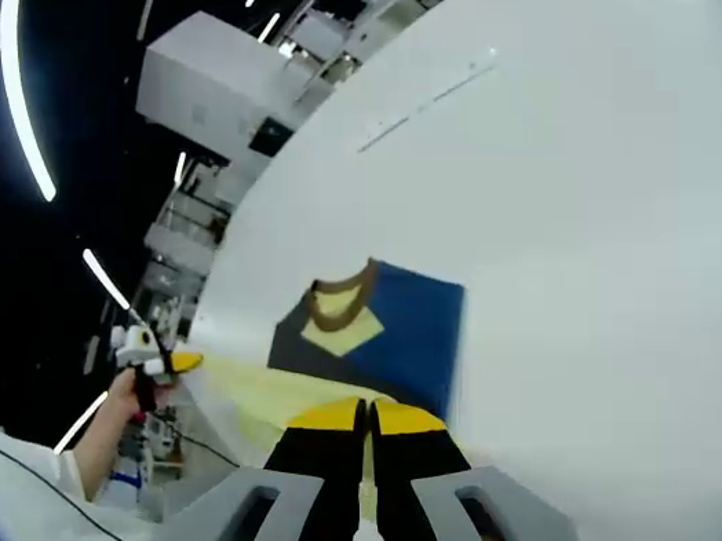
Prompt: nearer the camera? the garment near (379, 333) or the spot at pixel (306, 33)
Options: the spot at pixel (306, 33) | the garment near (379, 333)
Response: the garment near (379, 333)

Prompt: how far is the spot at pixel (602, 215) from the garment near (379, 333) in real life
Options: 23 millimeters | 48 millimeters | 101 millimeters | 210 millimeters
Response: 210 millimeters

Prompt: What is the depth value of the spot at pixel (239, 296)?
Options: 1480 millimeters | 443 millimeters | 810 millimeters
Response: 810 millimeters

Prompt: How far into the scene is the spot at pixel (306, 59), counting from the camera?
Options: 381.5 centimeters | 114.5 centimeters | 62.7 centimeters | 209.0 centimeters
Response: 209.0 centimeters

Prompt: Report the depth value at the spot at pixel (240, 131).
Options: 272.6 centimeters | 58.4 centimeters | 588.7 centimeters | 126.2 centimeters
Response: 272.6 centimeters

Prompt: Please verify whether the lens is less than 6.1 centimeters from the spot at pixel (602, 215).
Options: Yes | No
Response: No

